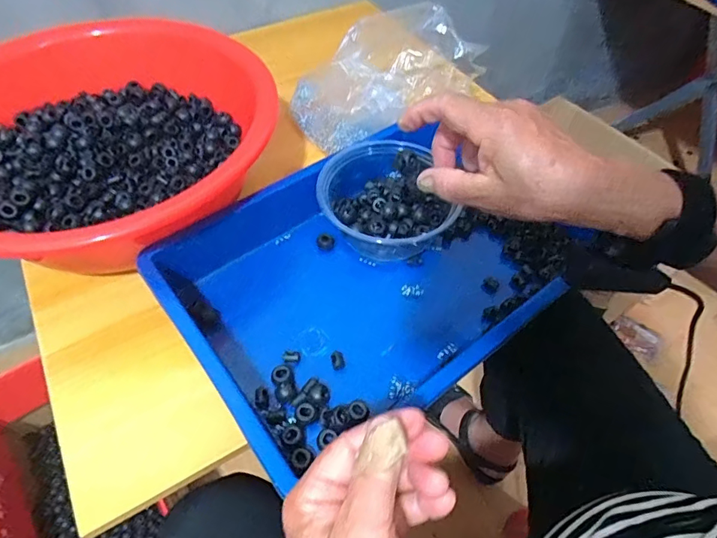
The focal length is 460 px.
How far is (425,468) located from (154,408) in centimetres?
23.6

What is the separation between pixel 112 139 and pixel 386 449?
452 millimetres

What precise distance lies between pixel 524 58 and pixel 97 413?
1.366 m

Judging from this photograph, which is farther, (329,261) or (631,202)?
(329,261)

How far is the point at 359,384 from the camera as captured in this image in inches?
14.97

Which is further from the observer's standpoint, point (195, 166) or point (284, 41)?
point (284, 41)

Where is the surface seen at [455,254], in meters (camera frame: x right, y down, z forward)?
(0.099, -0.014, 0.466)

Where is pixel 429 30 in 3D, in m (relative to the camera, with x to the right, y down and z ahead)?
(0.083, -0.277, 0.534)

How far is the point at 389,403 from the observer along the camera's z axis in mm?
370

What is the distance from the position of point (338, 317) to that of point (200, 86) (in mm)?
328

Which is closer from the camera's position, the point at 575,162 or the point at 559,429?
the point at 575,162

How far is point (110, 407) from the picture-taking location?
1.222 feet

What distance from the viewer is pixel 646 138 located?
4.536 feet

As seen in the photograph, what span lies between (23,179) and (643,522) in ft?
1.902

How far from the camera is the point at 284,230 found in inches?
18.47

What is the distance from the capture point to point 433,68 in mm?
553

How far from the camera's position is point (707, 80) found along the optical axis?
106.9 cm

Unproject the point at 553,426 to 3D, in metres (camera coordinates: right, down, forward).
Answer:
(0.210, 0.170, 0.494)

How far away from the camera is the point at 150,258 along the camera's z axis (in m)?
0.387

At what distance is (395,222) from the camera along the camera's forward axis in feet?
1.447

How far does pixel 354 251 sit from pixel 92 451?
27.5cm

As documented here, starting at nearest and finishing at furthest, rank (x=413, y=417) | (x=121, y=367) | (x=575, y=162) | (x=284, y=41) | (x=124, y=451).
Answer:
(x=413, y=417)
(x=575, y=162)
(x=124, y=451)
(x=121, y=367)
(x=284, y=41)

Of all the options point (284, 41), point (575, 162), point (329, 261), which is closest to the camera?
point (575, 162)
